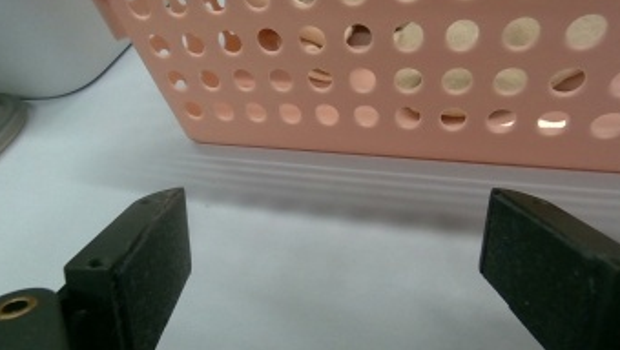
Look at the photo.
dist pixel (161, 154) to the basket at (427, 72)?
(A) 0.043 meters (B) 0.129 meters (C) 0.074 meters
(B)
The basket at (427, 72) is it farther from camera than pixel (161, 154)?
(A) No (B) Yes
(A)
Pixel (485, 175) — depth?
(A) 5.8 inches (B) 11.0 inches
(A)
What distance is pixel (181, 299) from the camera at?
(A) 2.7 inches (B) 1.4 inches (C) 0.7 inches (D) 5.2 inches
(D)
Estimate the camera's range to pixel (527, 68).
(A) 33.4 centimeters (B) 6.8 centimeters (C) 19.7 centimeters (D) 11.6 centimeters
(D)
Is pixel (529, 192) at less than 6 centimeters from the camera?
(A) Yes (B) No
(B)
